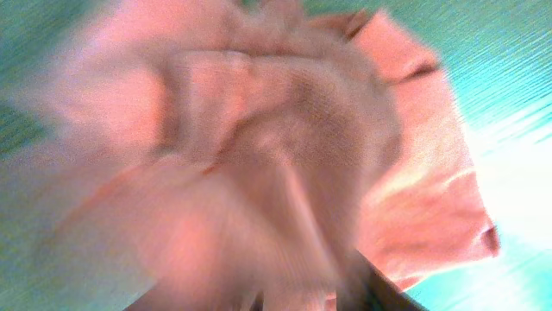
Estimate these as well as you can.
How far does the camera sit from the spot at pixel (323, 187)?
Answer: Estimated at 0.169m.
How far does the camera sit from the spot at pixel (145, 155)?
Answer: Estimated at 0.179m.
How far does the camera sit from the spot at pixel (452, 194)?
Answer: Estimated at 0.178m.
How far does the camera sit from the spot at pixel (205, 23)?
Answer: Estimated at 0.176m.
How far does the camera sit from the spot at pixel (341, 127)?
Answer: Estimated at 0.166m.
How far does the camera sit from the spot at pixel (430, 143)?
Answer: Estimated at 0.171m.
